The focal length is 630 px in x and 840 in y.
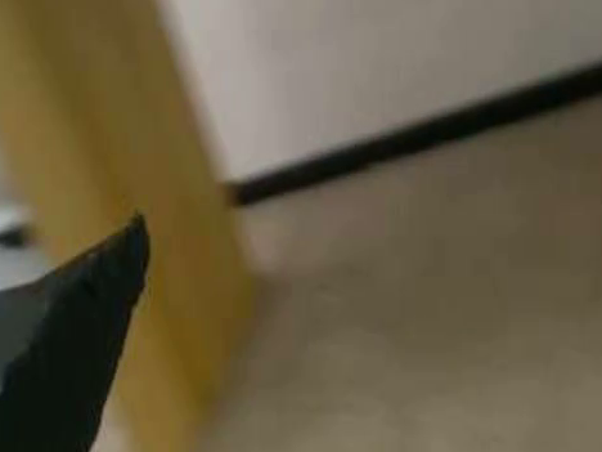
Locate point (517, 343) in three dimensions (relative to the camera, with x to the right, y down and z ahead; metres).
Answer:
(0.268, 0.107, 0.747)

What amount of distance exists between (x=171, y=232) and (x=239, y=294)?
19.9 centimetres

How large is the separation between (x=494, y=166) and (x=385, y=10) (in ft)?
0.976

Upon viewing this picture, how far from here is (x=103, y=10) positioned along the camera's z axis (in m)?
0.819

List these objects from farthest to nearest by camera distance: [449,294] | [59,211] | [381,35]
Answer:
[381,35]
[449,294]
[59,211]

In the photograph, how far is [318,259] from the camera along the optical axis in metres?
1.095

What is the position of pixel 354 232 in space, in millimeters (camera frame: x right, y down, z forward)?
(98, 8, 1114)

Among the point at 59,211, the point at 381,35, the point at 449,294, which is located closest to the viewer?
the point at 59,211

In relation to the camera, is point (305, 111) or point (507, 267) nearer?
point (507, 267)

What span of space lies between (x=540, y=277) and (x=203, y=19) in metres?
0.763

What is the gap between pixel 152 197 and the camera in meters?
0.854

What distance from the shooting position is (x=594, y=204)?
89.0 cm

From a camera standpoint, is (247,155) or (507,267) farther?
(247,155)

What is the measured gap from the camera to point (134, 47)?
871 millimetres

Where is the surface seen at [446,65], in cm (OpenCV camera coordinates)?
(27.7, -22.7, 116.2)

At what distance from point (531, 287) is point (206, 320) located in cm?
46.4

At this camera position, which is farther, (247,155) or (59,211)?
(247,155)

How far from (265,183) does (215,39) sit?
24.2 cm

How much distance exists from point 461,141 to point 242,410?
1.991ft

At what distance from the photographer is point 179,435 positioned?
828 millimetres

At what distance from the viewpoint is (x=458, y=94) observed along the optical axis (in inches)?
46.22

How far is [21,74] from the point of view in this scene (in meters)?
0.669

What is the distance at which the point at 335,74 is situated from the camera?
122.5 centimetres
